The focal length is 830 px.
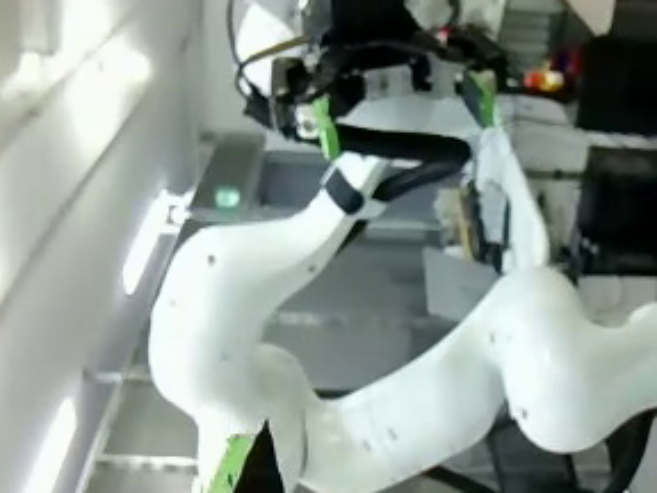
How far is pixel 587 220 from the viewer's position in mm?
2911

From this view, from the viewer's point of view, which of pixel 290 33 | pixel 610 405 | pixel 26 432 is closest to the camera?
pixel 290 33

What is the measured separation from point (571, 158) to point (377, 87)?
8.682ft

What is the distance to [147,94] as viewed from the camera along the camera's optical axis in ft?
15.376

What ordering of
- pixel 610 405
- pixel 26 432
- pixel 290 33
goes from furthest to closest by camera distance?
pixel 26 432 > pixel 610 405 > pixel 290 33

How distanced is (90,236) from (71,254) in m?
0.270

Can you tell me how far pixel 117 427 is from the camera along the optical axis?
3762 millimetres

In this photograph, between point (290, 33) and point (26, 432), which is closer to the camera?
point (290, 33)

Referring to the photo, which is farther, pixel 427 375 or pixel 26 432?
pixel 26 432

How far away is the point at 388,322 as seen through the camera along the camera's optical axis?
444.8 cm

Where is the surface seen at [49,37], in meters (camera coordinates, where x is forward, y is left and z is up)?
(3.325, 1.189, 0.857)

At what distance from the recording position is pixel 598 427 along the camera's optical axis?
0.776m

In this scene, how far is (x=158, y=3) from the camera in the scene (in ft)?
15.681

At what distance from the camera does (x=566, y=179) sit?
303.4cm

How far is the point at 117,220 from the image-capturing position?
431.0cm

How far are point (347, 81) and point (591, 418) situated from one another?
44.8 cm

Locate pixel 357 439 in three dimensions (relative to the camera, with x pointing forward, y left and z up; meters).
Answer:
(0.819, -0.026, -0.191)

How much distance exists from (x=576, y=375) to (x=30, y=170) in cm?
287.2

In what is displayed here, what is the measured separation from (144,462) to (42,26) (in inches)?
75.29

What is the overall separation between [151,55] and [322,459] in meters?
4.186

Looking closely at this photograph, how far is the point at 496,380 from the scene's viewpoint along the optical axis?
825 mm

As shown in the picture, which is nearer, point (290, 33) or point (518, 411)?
point (290, 33)

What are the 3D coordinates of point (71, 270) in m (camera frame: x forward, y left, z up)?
(3.677, 1.162, -0.111)
